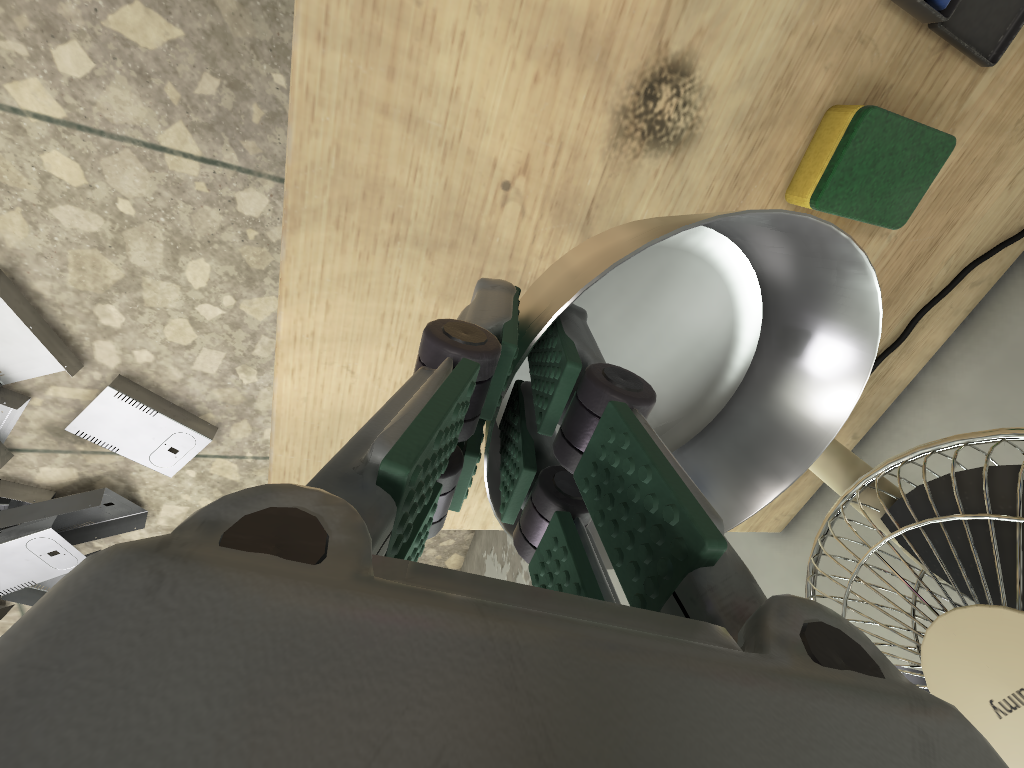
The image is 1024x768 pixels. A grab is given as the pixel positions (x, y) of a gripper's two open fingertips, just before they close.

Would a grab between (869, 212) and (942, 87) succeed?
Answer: No

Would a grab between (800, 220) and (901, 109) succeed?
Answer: Yes

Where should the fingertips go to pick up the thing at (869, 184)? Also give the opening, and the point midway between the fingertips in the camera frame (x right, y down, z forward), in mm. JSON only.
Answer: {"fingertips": [[822, 228], [893, 101]], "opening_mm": 87, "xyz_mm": [256, -160, 326]}

